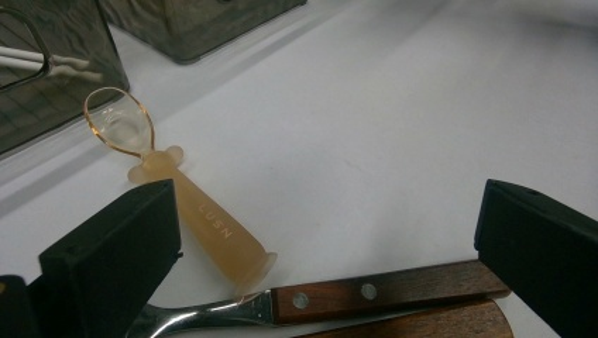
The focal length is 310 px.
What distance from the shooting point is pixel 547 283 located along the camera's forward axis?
0.066m

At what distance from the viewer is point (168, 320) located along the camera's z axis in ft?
0.359

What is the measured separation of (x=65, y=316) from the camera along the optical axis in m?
0.050

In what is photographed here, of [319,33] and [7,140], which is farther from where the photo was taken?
[319,33]

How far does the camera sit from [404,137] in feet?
0.615

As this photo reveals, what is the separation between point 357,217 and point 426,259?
0.036 m

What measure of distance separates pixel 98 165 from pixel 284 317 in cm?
11.8

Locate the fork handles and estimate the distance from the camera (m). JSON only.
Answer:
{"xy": [381, 292], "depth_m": 0.118}

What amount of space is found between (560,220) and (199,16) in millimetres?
206

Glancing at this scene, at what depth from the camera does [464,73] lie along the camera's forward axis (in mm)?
239

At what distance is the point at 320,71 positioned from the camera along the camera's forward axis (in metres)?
0.221

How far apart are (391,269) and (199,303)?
0.268 feet

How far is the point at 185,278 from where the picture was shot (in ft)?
0.406

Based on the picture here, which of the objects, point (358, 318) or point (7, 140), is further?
point (7, 140)

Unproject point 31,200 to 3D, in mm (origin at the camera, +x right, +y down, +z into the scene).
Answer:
(-121, 14, 138)

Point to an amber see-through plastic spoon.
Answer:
(191, 204)

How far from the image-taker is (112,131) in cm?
16.6

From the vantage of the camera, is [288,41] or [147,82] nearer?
[147,82]

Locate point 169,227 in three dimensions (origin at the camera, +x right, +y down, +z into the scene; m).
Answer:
(-0.033, 0.015, 0.078)
